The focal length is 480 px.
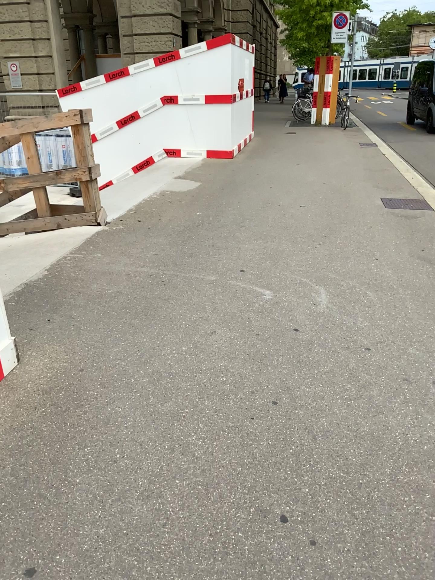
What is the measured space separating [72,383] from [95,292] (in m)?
1.08

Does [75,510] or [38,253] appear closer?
[75,510]

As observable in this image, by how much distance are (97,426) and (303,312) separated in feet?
4.98

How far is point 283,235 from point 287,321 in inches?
68.2

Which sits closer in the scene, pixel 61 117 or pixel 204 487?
pixel 204 487

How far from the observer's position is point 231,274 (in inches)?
144

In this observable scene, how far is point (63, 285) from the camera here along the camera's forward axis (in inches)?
136

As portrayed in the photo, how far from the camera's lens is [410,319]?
3.02 meters

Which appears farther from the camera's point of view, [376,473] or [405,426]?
[405,426]

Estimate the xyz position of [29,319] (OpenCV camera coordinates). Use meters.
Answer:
(-1.17, 0.19, 2.98)

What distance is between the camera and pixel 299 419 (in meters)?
2.13

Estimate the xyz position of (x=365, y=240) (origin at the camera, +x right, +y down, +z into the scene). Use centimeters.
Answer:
(134, -44, 442)

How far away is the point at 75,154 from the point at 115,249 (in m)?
1.19

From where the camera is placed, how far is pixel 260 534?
1587 millimetres

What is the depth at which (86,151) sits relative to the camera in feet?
15.4

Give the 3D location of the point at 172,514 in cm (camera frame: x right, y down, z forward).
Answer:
(-16, 78, 166)

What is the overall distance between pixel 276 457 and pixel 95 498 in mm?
702

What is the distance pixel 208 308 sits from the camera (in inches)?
123

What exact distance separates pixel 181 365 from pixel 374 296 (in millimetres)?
1523

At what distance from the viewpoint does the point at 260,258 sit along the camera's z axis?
3980mm

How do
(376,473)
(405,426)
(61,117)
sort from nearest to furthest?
(376,473)
(405,426)
(61,117)

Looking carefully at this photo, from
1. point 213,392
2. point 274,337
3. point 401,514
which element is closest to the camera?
point 401,514

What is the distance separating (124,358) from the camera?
2590mm
